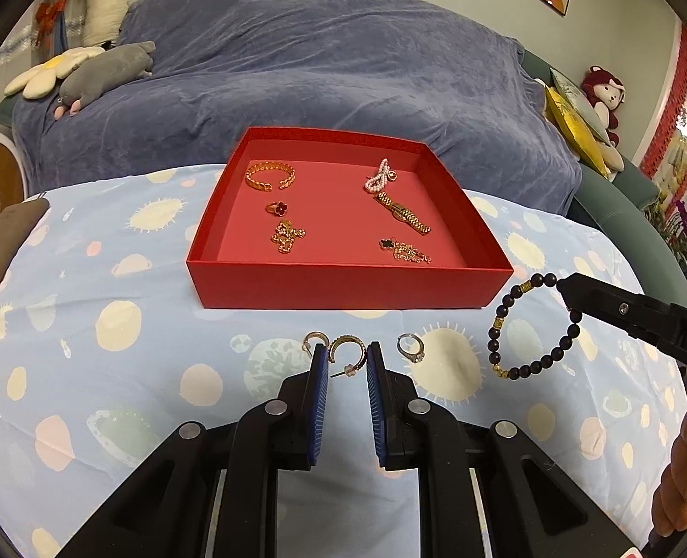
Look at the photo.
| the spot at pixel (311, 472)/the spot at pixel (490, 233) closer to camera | The spot at pixel (311, 472) |
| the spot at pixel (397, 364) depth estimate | 191 millimeters |
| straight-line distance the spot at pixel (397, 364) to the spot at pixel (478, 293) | 92 millimeters |
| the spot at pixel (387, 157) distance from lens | 360 millimeters |
